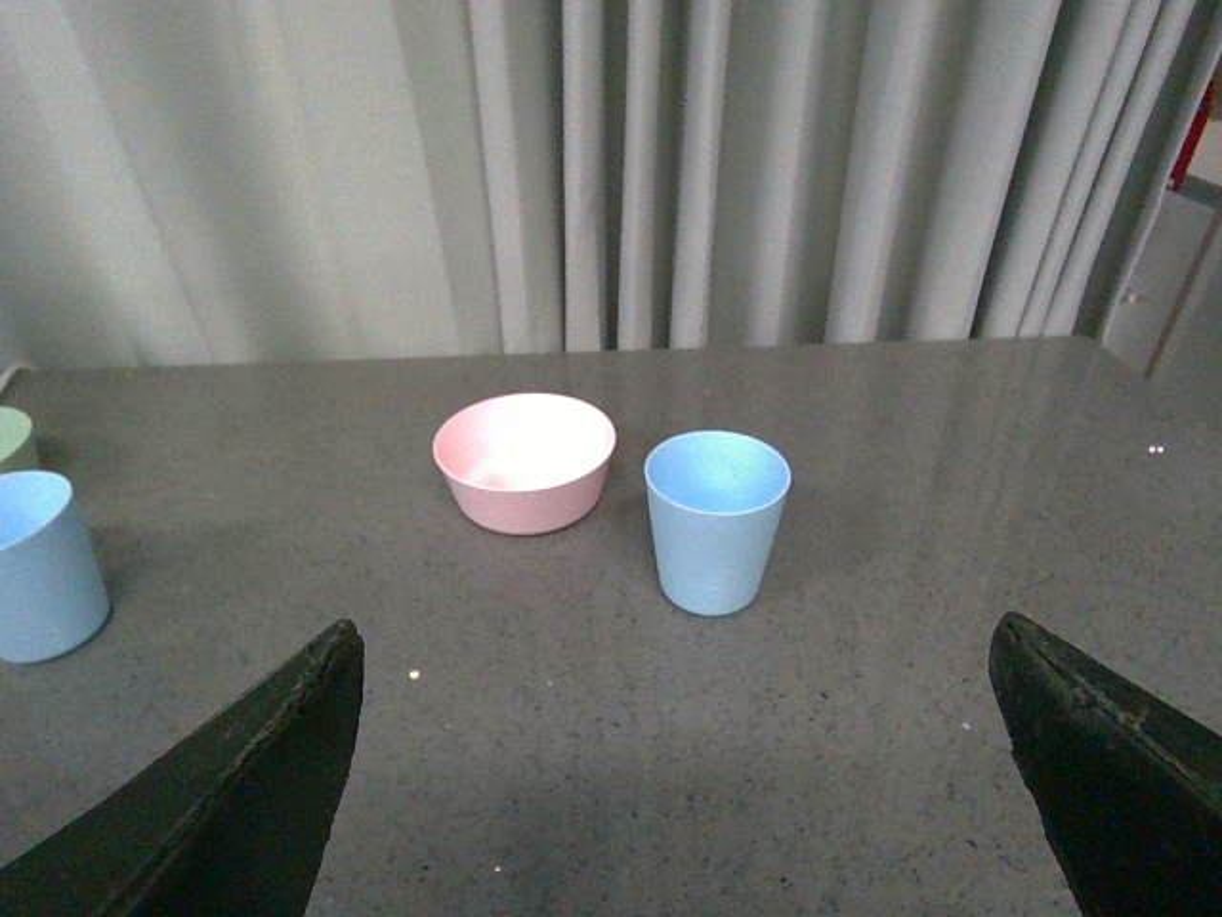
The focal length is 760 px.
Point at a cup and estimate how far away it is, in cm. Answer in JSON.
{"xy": [718, 486], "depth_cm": 44.8}
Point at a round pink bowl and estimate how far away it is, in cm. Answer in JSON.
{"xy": [524, 457], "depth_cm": 56.1}
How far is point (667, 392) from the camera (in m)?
0.661
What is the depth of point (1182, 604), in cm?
43.4
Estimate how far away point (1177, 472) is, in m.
0.547
